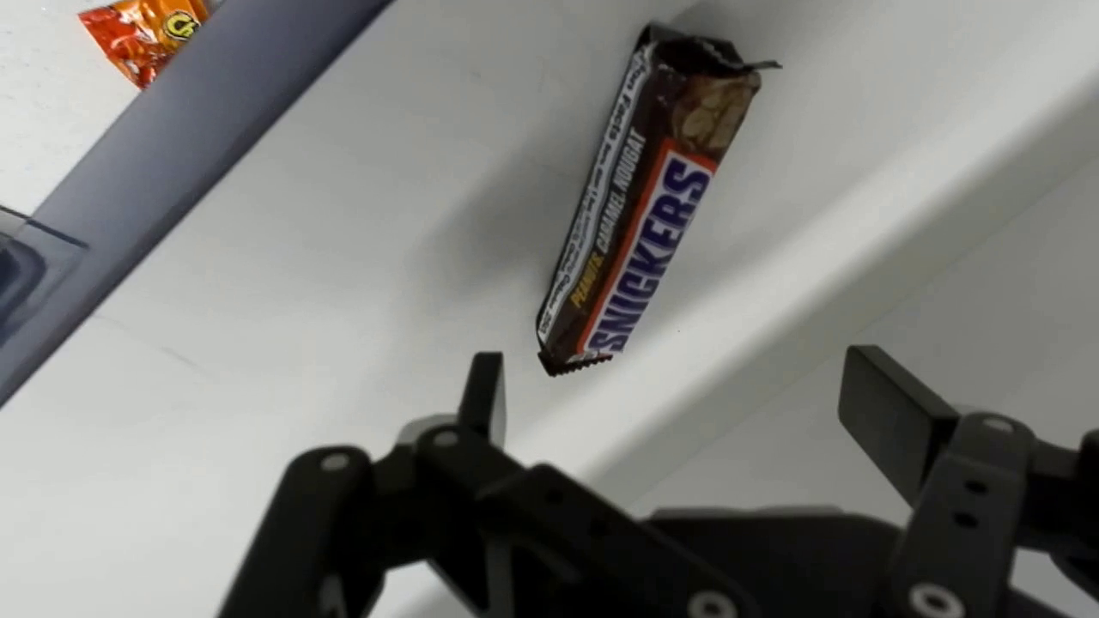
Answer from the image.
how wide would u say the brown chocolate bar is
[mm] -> 31 mm
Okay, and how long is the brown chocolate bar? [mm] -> 111 mm
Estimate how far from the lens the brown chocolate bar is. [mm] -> 150 mm
